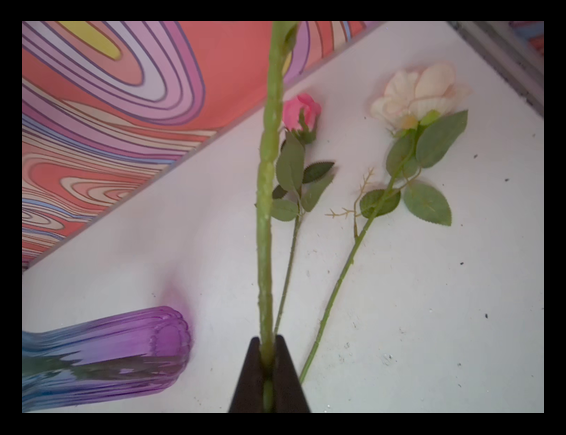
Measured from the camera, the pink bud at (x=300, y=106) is 321 millimetres away.
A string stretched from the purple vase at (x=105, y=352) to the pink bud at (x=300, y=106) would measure 361 millimetres.
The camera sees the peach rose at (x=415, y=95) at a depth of 260 millimetres.
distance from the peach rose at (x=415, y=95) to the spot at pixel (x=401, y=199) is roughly 103 millimetres
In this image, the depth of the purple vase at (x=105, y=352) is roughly 243 millimetres.
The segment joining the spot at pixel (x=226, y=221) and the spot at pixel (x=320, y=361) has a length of 227 millimetres.
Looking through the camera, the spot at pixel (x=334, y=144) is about 337 millimetres away.
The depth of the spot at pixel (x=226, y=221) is 380 millimetres.
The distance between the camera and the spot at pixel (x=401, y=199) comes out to 284 millimetres.
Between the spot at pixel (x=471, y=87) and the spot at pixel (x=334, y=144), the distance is 158 millimetres.
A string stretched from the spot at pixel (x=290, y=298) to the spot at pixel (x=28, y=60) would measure 466 millimetres.
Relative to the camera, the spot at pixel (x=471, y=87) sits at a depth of 286 millimetres.
